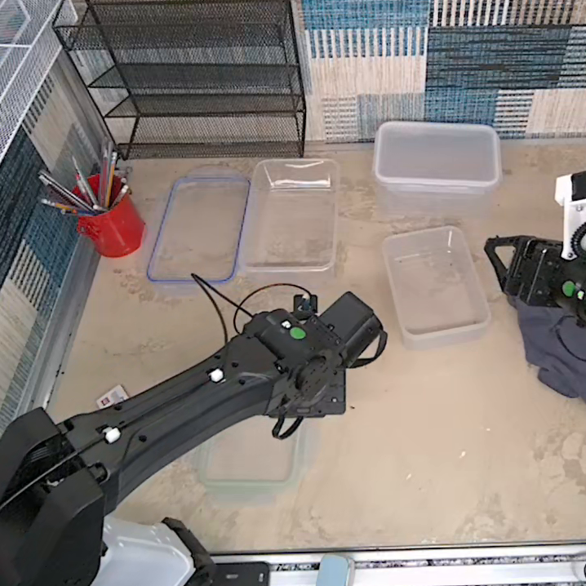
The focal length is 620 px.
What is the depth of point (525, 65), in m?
1.136
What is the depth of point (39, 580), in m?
0.406
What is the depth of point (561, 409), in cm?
89.4
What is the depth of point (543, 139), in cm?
126.7
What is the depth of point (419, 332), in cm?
91.3
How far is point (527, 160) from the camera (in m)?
1.209
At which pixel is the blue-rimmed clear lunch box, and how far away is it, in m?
(290, 210), 1.134 m
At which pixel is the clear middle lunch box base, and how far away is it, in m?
(439, 295), 1.013 m
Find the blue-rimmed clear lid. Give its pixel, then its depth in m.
(201, 229), 1.114 m
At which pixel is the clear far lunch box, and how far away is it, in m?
(424, 168), 1.051 m
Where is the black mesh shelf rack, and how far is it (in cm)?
(178, 63), 111.2 cm
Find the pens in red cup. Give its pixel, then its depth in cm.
(111, 182), 103.2 cm
